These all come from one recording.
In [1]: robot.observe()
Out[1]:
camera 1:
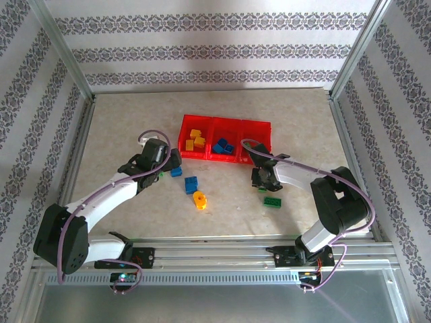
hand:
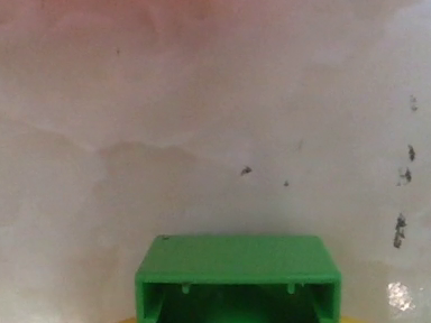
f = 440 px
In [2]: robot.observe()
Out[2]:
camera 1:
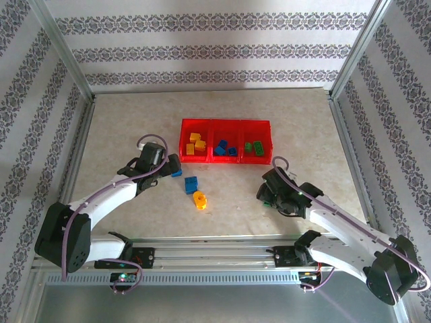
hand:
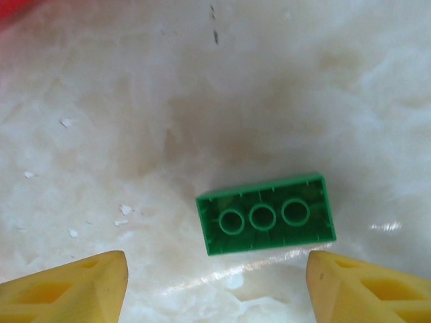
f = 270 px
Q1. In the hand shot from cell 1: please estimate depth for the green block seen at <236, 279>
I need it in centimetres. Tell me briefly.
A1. Roughly 7.0 centimetres from the viewpoint.

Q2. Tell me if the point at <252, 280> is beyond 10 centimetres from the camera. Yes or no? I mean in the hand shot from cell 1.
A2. no

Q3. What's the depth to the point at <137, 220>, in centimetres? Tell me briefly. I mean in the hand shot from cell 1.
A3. Somewhere near 9.0 centimetres.

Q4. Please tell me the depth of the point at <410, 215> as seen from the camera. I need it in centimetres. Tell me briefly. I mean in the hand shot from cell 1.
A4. Roughly 8.7 centimetres from the viewpoint.

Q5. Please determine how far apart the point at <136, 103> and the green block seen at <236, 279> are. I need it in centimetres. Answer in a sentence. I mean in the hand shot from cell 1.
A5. It comes to 3.9 centimetres.

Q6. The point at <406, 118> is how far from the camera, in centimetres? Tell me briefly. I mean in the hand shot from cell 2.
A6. Maybe 13.1 centimetres.

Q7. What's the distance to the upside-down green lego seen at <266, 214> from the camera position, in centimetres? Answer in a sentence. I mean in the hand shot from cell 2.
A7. The upside-down green lego seen at <266, 214> sits about 13.9 centimetres away.

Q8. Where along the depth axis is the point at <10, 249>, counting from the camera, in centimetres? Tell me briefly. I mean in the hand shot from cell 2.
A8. Close to 20.3 centimetres.

